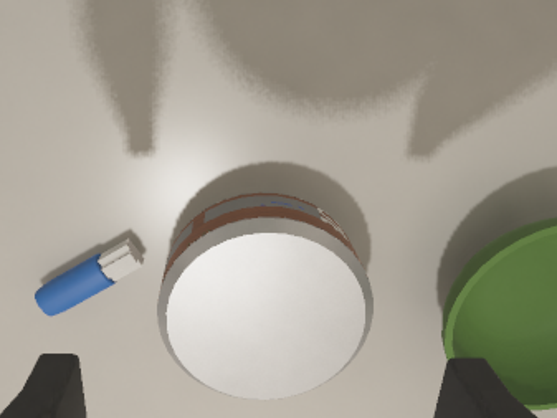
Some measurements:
In this picture, how far from the camera is the can at (x=263, y=298) (millimeters)? -> ~192mm
How far does the spot at (x=414, y=175) lie from the point of view of this shot (millimeters)? -> ~218mm
is the camera less than 480mm away from the spot at (x=164, y=327)
True or false? -> True
Tell me which of the plug at (x=88, y=278) and the bowl at (x=554, y=309) is more distant from the lens. -> The bowl
What's the camera depth reading for the spot at (x=169, y=301) (millimeters)? -> ~189mm
What's the camera depth reading for the spot at (x=218, y=19) (millimeters)? -> ~187mm
What's the camera depth reading for the spot at (x=357, y=28) (millimeters)? -> ~194mm
Can you estimate how far the bowl at (x=554, y=309) is from the spot at (x=351, y=327) (millimeters)? -> ~106mm
